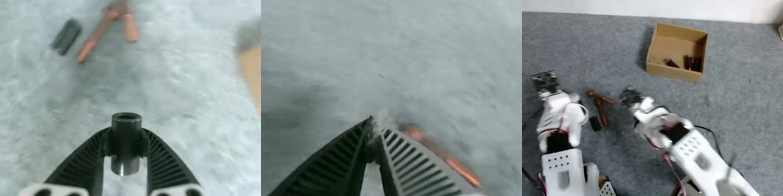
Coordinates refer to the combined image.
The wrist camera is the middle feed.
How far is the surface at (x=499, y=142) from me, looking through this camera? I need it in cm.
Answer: 25.1 cm
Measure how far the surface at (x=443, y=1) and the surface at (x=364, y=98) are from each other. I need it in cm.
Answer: 17.1 cm
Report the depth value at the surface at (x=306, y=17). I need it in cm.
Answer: 32.0 cm
